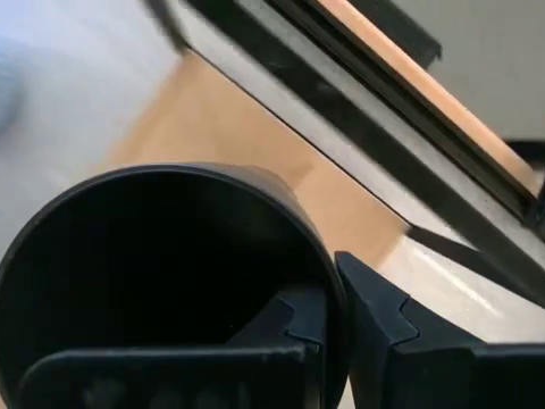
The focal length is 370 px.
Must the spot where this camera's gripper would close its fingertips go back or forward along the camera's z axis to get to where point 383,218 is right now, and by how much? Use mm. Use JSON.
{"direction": "forward", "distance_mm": 156}

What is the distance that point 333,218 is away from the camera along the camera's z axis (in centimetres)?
26.1

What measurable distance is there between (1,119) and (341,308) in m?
0.310

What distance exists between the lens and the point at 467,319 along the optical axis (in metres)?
0.332

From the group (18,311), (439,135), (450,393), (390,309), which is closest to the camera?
(450,393)

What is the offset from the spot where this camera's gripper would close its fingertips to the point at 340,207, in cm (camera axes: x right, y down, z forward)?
(2.9, -1.7, 15.3)

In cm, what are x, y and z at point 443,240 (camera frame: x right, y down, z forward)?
(10.4, 2.2, 21.5)

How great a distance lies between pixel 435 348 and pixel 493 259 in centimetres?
9.5

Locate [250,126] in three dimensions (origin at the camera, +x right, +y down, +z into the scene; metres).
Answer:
(-0.014, -0.052, 0.250)

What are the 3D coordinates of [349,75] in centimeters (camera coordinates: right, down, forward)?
(6.2, -10.4, 29.4)

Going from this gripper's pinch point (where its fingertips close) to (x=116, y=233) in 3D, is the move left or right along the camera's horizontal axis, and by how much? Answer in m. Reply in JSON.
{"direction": "left", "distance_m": 0.069}

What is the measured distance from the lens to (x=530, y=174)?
0.302 metres

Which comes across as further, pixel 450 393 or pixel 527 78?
pixel 527 78

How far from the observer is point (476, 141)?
0.970 feet

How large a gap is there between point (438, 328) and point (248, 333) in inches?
1.27

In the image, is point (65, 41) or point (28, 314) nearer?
point (28, 314)

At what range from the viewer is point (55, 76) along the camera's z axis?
28.7 centimetres

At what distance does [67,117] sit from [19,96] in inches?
1.39

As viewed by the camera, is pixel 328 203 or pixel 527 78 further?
pixel 527 78

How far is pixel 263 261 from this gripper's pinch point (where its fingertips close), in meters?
0.051

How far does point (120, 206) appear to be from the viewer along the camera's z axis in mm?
115

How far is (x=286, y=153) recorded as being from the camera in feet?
0.825

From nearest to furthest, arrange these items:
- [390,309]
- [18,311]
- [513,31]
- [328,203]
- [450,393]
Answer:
[450,393] → [390,309] → [18,311] → [328,203] → [513,31]

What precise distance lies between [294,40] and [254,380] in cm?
29.1

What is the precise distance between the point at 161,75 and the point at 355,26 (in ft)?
0.498

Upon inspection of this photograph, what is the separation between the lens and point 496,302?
33.2 cm

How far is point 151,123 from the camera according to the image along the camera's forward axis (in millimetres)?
247
